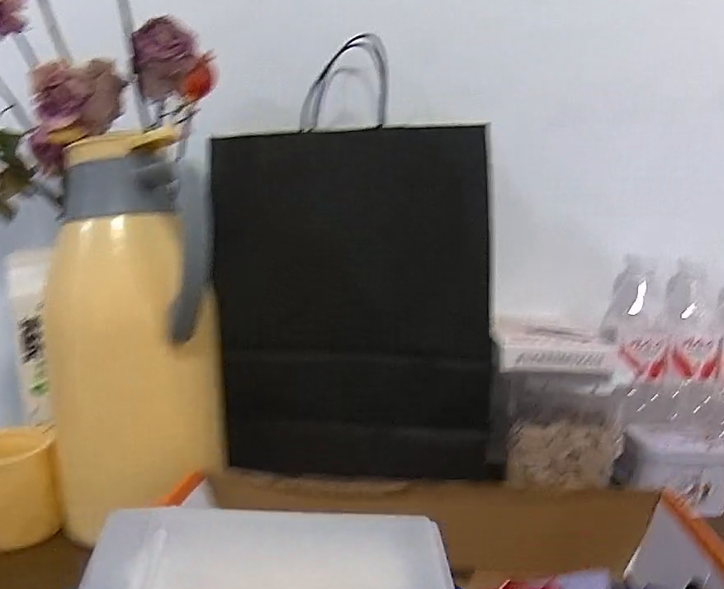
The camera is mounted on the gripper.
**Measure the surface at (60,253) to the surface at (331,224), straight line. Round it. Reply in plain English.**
The distance of the surface at (60,253) from the surface at (331,224) is about 23 centimeters.

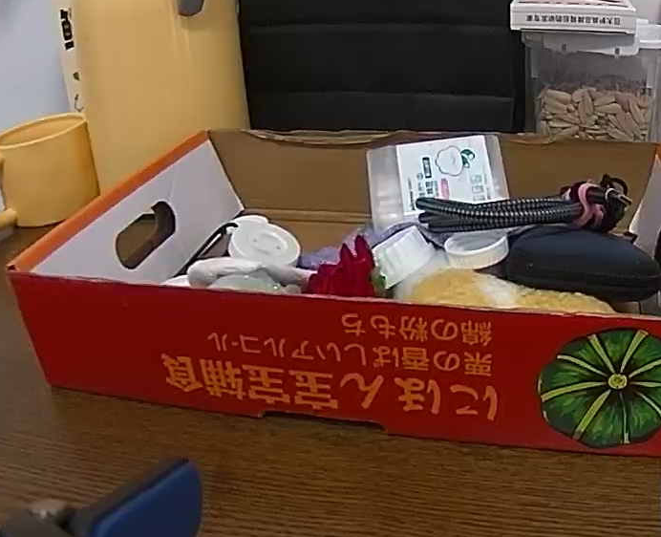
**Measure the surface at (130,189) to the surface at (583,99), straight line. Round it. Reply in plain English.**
The distance of the surface at (130,189) from the surface at (583,99) is about 36 centimeters.

